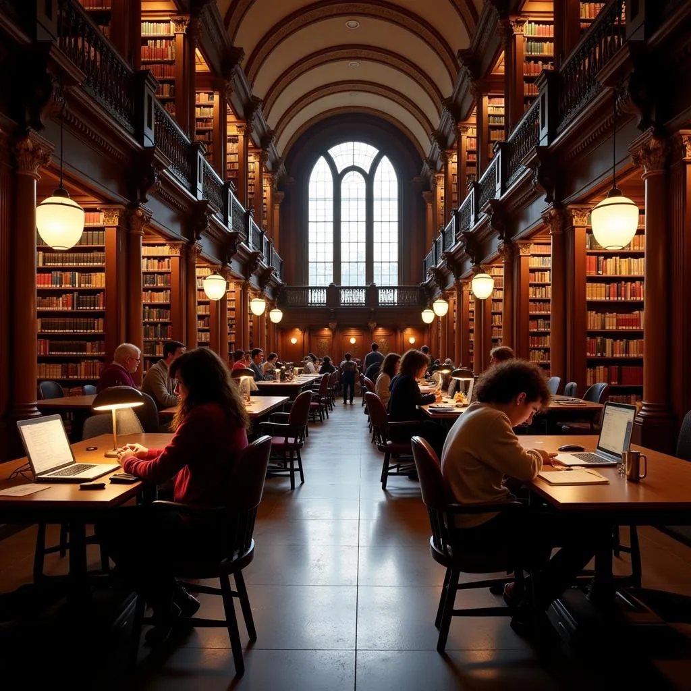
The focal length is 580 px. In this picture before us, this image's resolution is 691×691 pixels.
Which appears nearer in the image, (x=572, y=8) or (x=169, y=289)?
(x=572, y=8)

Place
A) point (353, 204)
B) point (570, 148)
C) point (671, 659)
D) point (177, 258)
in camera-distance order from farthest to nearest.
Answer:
1. point (353, 204)
2. point (177, 258)
3. point (570, 148)
4. point (671, 659)

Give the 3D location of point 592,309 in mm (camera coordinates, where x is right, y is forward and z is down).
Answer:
(2984, 6988, -436)

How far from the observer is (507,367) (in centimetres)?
242

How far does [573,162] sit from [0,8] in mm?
5378

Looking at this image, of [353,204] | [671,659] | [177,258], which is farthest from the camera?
[353,204]

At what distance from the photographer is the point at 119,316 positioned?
638cm

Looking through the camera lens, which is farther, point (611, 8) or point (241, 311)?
point (241, 311)

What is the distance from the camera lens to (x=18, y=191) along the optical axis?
4.32 meters

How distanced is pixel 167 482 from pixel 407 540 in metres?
1.59

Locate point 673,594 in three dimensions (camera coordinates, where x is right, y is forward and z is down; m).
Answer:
(1.55, 2.74, 1.17)

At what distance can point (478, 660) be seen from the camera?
2285 millimetres

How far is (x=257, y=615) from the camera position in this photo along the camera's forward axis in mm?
2695

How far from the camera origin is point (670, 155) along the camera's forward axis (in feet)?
14.6

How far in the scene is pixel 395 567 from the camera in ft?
10.9

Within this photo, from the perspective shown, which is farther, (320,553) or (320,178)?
(320,178)

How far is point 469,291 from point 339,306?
19.4ft

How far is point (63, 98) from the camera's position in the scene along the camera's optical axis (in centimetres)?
462

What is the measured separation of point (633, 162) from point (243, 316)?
30.6 feet

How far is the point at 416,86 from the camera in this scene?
1630 cm

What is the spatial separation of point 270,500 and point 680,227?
3878 millimetres

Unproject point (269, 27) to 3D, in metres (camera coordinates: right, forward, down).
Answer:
(-1.74, 13.29, -7.30)

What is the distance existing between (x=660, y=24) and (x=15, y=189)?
4.91 meters
